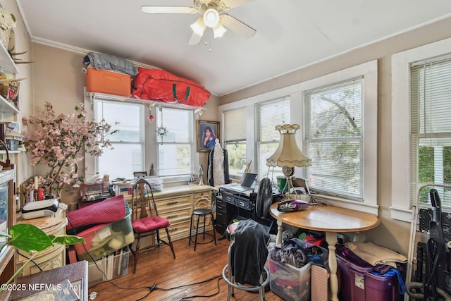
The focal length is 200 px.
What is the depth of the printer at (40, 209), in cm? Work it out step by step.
Edge pixels: (21, 212), (59, 205)
Physical size ≈ 32.6 cm
Size in the image = √((59 - 21)² + (212 - 205)²) = 39 px
Distance = focal length · physical size / size in the image = 200 · 32.6 / 39 = 167.2 cm
